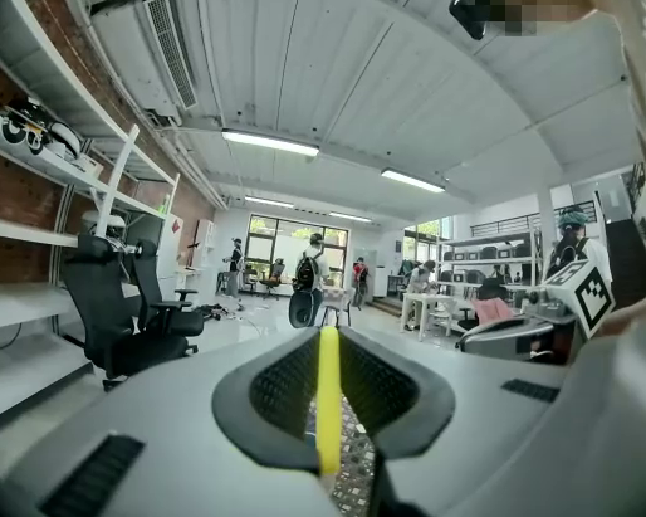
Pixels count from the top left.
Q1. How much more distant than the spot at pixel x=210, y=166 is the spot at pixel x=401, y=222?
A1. That's about 5.0 feet.

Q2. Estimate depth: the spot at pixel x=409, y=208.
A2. The depth is 14.9 feet.

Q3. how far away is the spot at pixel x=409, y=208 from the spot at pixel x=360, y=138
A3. 9.4 feet or so.

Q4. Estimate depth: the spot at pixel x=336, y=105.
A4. Estimated at 5.6 feet.

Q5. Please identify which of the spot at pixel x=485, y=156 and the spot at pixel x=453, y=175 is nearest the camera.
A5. The spot at pixel x=485, y=156, I think.

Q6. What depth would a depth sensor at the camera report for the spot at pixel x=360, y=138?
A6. Looks like 7.5 feet.

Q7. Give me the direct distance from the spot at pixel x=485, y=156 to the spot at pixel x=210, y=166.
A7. Straight line: 16.6 feet.

